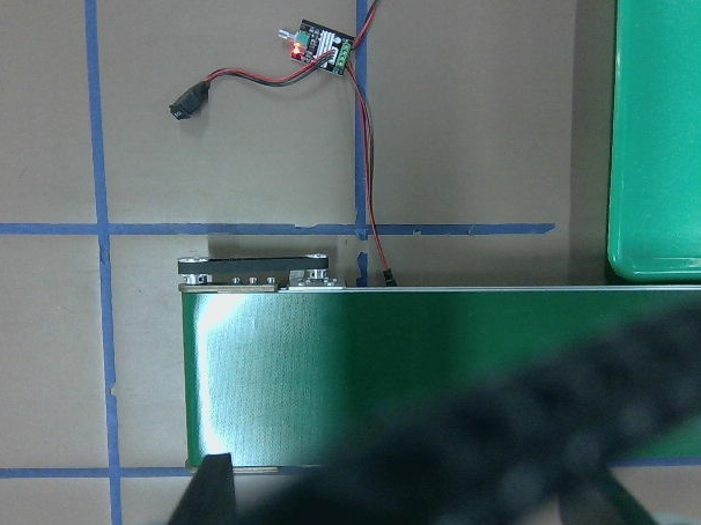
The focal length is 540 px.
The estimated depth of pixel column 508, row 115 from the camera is 503 mm.
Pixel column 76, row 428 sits 516 mm from the camera.
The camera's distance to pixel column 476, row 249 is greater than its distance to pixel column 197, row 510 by 399 mm.
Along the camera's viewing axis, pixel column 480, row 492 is 150 mm out.
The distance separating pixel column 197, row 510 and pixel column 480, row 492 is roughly 79 mm.
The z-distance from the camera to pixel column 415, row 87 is 497 mm.
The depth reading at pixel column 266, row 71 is 489 mm.
